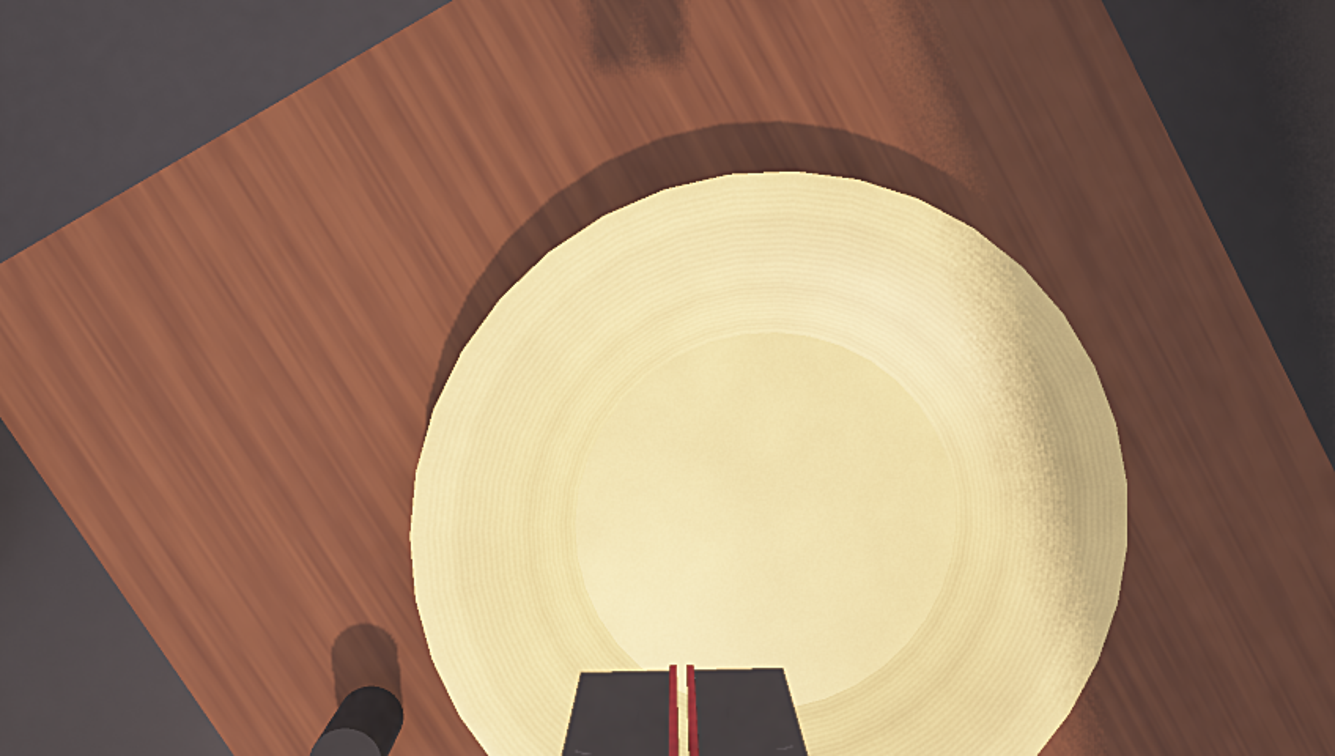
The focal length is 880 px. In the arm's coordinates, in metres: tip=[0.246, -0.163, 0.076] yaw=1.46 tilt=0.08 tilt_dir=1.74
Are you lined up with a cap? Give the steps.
Cap: pixel (362, 725)
Going straight down, the gripper lands at: (639, 485)
Error right in the picture ≈ -0.068 m
Error up in the picture ≈ -0.051 m
Picture right, in the arm's axes = (cos(yaw), sin(yaw)) = (cos(1.46), sin(1.46)) = (0.111, 0.994)
Picture up, in the arm's axes = (-sin(yaw), cos(yaw)) = (-0.994, 0.111)
Move = error right × picture right + error up × picture up = -0.068 × (0.111, 0.994) + (-0.051) × (-0.994, 0.111) = (0.043, -0.073) m
Goal = tip + move = (0.246, -0.163) + (0.043, -0.073) = (0.289, -0.236) m
Distance to move = √(0.043² + (-0.073)²) = 0.085 m
Lined up (within 0.02 m)? 0.085 ≥ 0.02, so no
